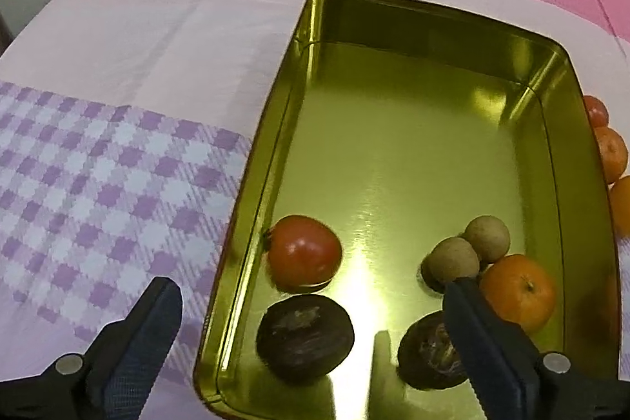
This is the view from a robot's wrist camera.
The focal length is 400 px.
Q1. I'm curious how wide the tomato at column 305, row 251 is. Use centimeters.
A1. I'd put it at 3.3 centimeters.

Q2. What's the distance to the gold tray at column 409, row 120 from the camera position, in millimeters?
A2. Estimated at 234 millimeters.

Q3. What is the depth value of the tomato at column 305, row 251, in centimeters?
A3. I'd say 16.6 centimeters.

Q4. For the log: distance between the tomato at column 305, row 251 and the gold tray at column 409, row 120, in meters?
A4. Roughly 0.113 meters.

